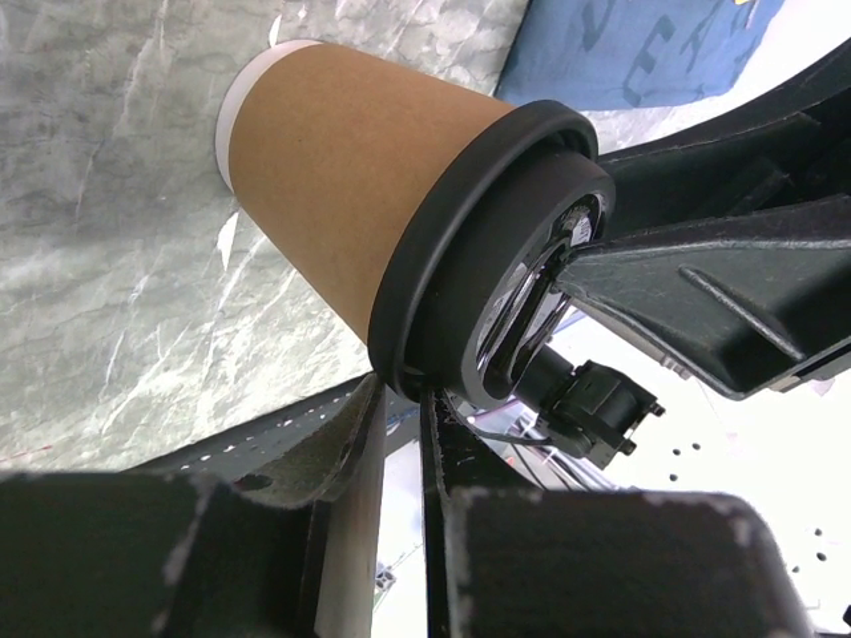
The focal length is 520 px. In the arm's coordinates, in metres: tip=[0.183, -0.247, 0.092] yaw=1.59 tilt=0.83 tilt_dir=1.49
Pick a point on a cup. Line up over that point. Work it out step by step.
Cup: at (345, 178)
Going straight down, the gripper lands at: (222, 227)
Offset right in the picture ≈ 0.010 m
Offset up in the picture ≈ 0.053 m
Picture right, in the arm's axes = (cos(yaw), sin(yaw)) = (cos(1.59), sin(1.59)) = (-0.019, 1.000)
Picture up, in the arm's axes = (-sin(yaw), cos(yaw)) = (-1.000, -0.019)
Move = offset right × picture right + offset up × picture up = 0.010 × (-0.019, 1.000) + 0.053 × (-1.000, -0.019) = (-0.053, 0.009) m
Target = tip + move = (0.183, -0.247) + (-0.053, 0.009) = (0.130, -0.238) m
Distance to move = √((-0.053)² + 0.009²) = 0.054 m
Lined up before the move (within 0.02 m)? 0.054 ≥ 0.02, so no
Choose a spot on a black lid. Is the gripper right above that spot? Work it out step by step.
Black lid: at (432, 266)
Going straight down, the gripper lands at: (222, 227)
Offset right in the picture ≈ 0.003 m
Offset up in the picture ≈ 0.054 m (measured parallel to the ground, though from here the point appears below the landing spot)
Picture right, in the arm's axes = (cos(yaw), sin(yaw)) = (cos(1.59), sin(1.59)) = (-0.019, 1.000)
Picture up, in the arm's axes = (-sin(yaw), cos(yaw)) = (-1.000, -0.019)
Move = offset right × picture right + offset up × picture up = 0.003 × (-0.019, 1.000) + 0.054 × (-1.000, -0.019) = (-0.054, 0.002) m
Target = tip + move = (0.183, -0.247) + (-0.054, 0.002) = (0.129, -0.245) m
Distance to move = √((-0.054)² + 0.002²) = 0.054 m
Lined up (within 0.02 m)? 0.054 ≥ 0.02, so no
